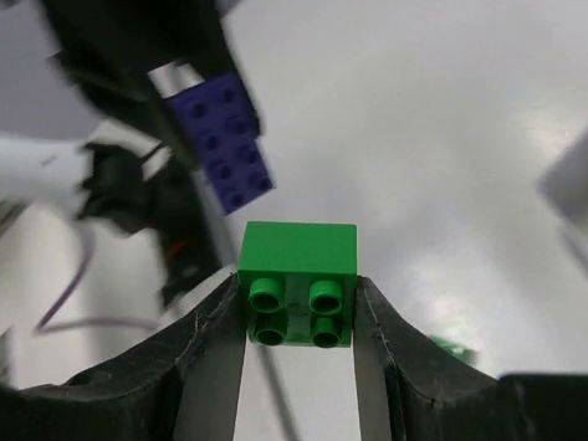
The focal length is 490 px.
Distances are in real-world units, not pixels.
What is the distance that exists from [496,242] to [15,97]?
0.72 m

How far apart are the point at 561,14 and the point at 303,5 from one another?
1.042ft

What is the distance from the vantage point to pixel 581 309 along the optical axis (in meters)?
0.34

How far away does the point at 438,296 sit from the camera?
404 mm

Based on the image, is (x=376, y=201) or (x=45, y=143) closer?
(x=376, y=201)

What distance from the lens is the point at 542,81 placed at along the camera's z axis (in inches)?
15.60

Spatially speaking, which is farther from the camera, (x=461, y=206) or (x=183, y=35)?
(x=461, y=206)

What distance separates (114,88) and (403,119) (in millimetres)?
310

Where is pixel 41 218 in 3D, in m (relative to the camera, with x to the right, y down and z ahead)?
(-0.467, -0.004, 0.923)

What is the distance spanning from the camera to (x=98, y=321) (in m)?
0.71

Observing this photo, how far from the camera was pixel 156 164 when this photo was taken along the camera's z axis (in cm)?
71.8

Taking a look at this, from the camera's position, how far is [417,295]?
417mm

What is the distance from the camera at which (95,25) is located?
206 millimetres

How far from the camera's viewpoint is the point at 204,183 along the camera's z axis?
652 mm

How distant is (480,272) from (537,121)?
0.13 meters

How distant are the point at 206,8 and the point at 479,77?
29.5 centimetres

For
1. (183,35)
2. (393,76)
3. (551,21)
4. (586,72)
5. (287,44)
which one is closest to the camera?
(183,35)

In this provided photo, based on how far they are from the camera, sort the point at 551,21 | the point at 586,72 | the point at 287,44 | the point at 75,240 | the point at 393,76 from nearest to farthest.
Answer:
1. the point at 586,72
2. the point at 551,21
3. the point at 393,76
4. the point at 287,44
5. the point at 75,240

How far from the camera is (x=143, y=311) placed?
66.2cm

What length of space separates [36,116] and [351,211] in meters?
0.58

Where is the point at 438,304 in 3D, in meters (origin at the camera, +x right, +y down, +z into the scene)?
(0.121, 0.071, 0.402)

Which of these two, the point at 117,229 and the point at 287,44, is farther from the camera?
the point at 287,44

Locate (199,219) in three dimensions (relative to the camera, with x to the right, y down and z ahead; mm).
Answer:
(-116, -1, 612)
